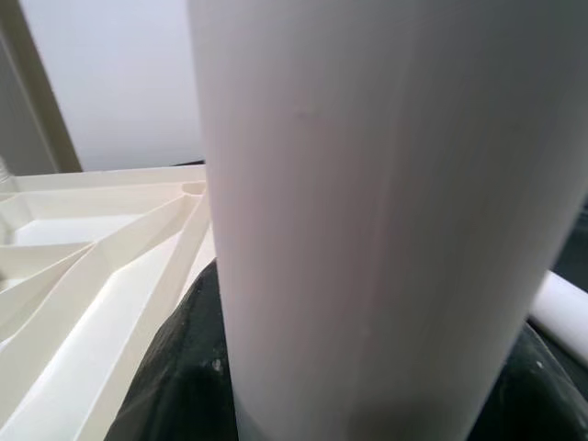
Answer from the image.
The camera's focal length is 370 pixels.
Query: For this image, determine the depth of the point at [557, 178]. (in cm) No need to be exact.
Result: 5 cm
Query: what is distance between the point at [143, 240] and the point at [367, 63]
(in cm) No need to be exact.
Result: 32 cm
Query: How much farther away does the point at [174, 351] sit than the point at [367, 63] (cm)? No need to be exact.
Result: 2 cm
